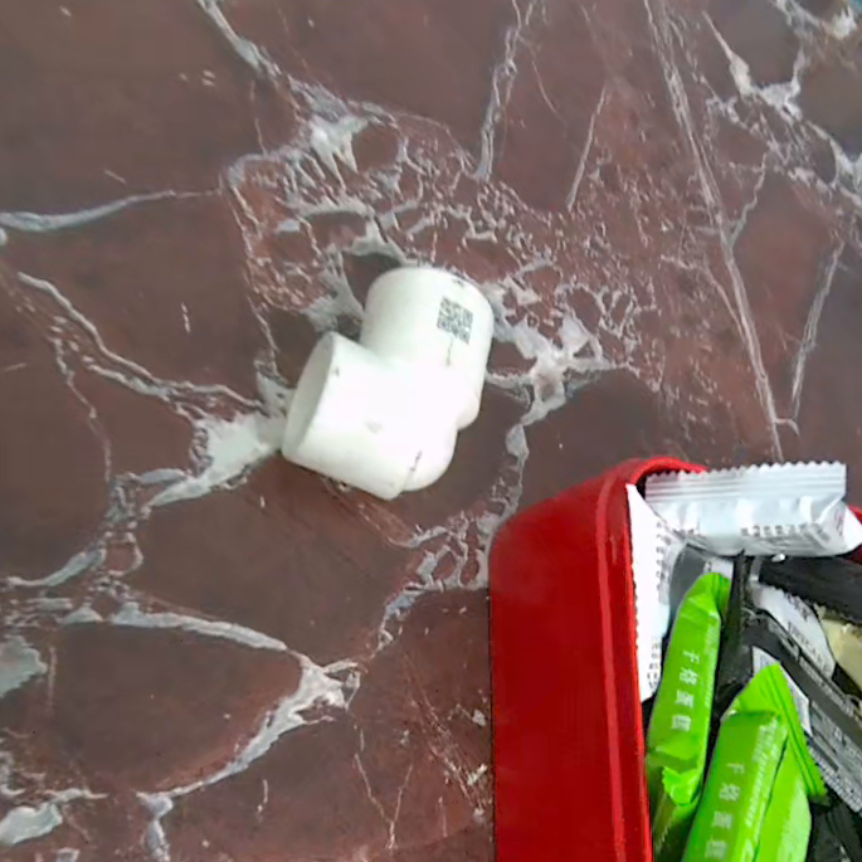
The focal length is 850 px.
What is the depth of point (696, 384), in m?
0.349
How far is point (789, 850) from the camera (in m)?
0.229
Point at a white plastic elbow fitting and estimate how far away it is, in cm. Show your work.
Location: (381, 410)
Edge pixels: (351, 486), (439, 269)
Size in the image = √((439 − 351)² + (486 − 269)²) = 234 px
True size ≈ 6.2 cm
Depth = focal length × true size / size in the image = 850 × 6.2 / 234 = 22.5 cm
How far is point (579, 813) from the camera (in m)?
0.219
